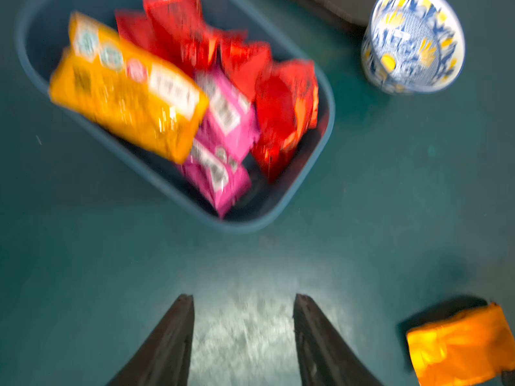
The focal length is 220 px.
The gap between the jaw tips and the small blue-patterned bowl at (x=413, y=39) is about 35 centimetres.
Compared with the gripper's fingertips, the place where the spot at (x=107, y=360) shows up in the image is lower.
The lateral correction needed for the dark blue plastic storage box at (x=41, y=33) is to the left.
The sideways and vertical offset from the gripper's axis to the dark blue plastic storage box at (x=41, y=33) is 16 centimetres to the left and 11 centimetres up.
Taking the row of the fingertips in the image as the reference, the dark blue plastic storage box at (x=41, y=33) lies above it.
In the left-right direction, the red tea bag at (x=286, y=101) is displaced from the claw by 3 centimetres to the right.
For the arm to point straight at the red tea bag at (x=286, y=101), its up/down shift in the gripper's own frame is 7 centimetres up.
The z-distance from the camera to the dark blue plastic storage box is 17 centimetres.
